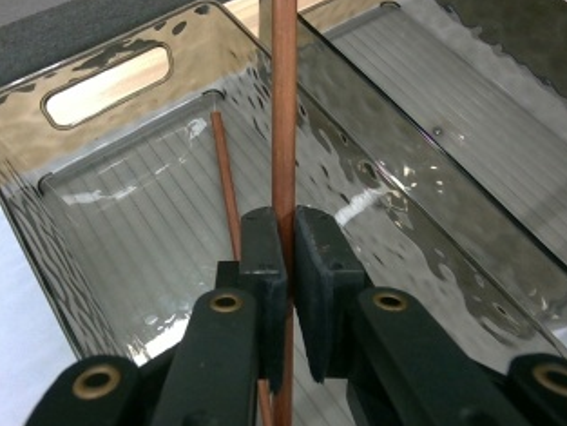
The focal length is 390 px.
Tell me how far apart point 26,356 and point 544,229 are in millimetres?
327

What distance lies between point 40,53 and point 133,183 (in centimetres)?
129.5

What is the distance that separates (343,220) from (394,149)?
0.170 ft

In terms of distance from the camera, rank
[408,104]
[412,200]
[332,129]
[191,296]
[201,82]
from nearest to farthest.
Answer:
[412,200] < [332,129] < [191,296] < [201,82] < [408,104]

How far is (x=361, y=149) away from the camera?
0.637 feet

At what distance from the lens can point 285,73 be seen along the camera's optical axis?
8.9cm

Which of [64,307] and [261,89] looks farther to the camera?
[261,89]

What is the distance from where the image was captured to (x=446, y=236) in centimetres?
17.7

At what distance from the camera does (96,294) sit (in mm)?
224

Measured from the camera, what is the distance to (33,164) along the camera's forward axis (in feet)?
0.801

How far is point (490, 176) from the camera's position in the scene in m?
0.284

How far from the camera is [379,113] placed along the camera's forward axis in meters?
0.218

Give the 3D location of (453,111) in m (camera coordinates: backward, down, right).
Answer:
(-0.307, -0.077, 0.128)

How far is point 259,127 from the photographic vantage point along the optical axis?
0.276 meters

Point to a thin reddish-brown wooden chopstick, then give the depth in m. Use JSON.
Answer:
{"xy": [283, 104], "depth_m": 0.089}

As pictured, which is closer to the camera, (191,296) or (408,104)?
(191,296)

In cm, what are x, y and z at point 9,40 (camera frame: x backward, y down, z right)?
(-123.0, -57.5, -91.1)

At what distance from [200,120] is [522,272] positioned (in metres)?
0.218
